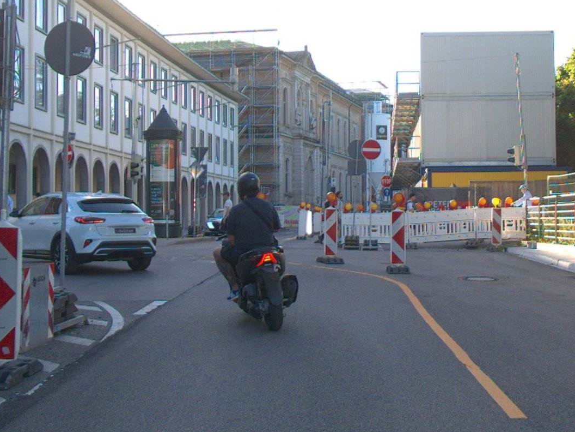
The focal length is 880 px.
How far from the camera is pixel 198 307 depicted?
38.4 feet

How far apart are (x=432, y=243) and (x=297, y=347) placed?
20.0 m

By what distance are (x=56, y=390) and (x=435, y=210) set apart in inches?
862

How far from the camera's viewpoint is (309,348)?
8.72 m

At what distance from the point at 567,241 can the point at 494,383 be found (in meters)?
17.1

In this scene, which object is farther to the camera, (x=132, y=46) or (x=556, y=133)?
(x=132, y=46)

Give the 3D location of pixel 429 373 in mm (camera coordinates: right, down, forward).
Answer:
(1201, 1269, 7408)

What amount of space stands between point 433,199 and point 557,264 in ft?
44.8

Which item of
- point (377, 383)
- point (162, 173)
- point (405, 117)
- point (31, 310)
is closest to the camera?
point (377, 383)

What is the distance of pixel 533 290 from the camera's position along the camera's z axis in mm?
13813

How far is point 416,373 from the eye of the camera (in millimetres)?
7432

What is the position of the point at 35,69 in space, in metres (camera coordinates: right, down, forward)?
(-10.57, -5.86, 37.60)

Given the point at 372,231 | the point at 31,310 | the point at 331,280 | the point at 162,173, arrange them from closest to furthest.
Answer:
the point at 31,310, the point at 331,280, the point at 372,231, the point at 162,173

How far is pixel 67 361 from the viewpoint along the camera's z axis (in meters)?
8.01

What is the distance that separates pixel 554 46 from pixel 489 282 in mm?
26570

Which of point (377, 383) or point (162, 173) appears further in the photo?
point (162, 173)

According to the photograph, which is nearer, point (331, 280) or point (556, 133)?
point (331, 280)

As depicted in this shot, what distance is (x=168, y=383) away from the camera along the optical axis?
7.17 metres

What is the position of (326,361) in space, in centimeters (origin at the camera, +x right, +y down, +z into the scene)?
(37, 127, 811)

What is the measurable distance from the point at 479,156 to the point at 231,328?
31.1m

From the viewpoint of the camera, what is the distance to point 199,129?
224 ft

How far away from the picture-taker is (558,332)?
374 inches

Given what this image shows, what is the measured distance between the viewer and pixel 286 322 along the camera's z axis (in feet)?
30.7
